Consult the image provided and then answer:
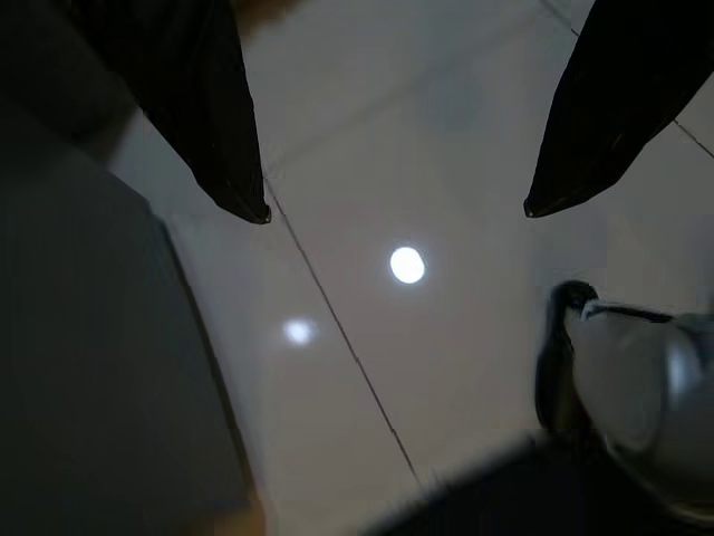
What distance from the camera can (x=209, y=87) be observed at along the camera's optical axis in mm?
70

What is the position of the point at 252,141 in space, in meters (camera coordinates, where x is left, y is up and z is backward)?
(0.021, 0.028, -0.091)

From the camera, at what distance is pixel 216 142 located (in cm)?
7.5

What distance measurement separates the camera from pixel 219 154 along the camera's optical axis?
0.254 feet

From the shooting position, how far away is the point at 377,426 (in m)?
0.58

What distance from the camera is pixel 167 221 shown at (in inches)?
27.83

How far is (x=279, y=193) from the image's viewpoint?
0.69 m

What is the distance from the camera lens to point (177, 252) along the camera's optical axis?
0.68 m

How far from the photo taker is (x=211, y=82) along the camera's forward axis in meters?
0.07

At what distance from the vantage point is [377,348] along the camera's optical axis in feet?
1.98

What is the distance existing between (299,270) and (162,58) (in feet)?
1.91

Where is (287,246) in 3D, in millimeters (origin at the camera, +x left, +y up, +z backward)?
(103, 43, -654)

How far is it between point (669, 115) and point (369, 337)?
54.7cm

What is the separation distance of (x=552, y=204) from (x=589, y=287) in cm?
52.9

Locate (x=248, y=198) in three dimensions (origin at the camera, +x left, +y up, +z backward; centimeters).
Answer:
(2.3, 1.7, -9.4)
